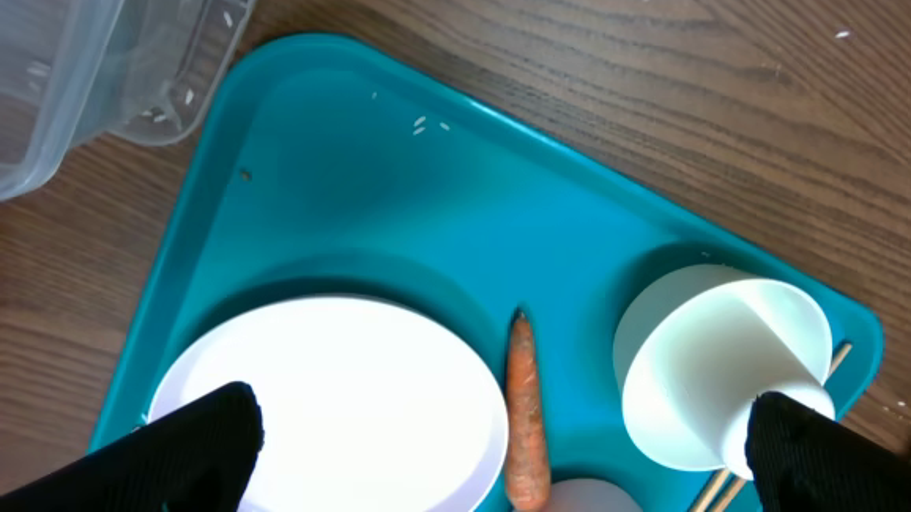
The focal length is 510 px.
**Question:** Where does the tray at pixel (453, 218) sit, left or right, with respect to the gripper?
**Answer:** The answer is left.

**Question:** how far do the fingers have to go forward to get to the tray at pixel (453, 218)
**Answer:** 16.6 centimetres along the approach axis.

